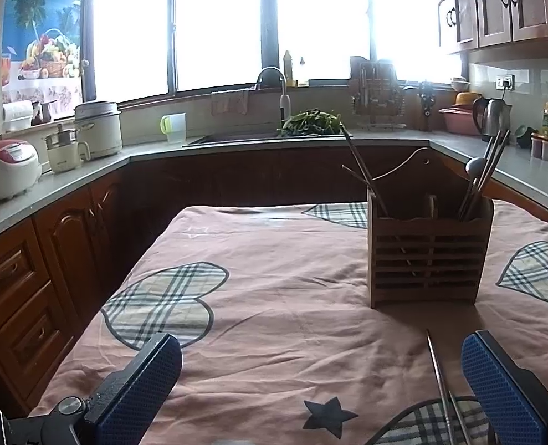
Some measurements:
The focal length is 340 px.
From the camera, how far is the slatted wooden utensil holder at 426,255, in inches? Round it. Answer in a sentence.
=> In this image, the depth of the slatted wooden utensil holder at 426,255 is roughly 15 inches.
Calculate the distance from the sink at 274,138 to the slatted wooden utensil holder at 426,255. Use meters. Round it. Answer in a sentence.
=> Measured point to point, the sink at 274,138 and the slatted wooden utensil holder at 426,255 are 1.30 meters apart.
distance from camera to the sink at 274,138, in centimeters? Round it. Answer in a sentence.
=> Along the camera's viewing axis, the sink at 274,138 is 159 centimeters out.
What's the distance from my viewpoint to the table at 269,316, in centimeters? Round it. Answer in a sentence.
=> The camera sees the table at 269,316 at a depth of 40 centimeters.
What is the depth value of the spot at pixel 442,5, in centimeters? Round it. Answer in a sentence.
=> From the viewpoint of this photo, the spot at pixel 442,5 is 156 centimeters away.
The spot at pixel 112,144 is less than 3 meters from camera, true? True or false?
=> True.
